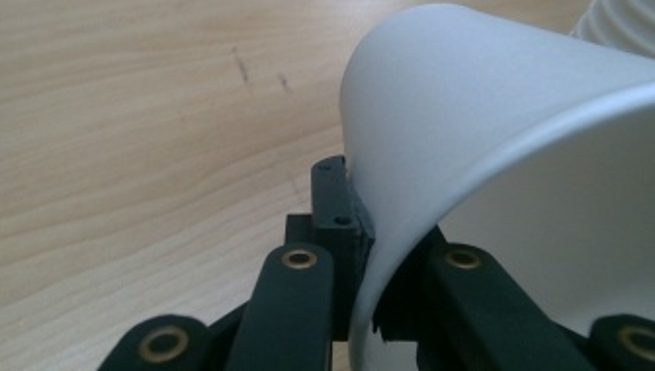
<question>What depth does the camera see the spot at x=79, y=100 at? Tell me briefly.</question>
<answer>Maybe 9.2 in.</answer>
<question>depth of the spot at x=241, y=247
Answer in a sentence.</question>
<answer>That's 8.1 in.</answer>
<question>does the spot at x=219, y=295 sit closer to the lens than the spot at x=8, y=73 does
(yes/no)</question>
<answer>yes</answer>
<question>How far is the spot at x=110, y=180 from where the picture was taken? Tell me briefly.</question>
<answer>Depth: 8.4 in.</answer>
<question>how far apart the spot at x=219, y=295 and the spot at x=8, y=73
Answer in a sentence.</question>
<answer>It's about 7.4 in.</answer>
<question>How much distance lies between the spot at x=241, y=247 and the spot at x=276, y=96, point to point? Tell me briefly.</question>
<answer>Close to 3.7 in.</answer>
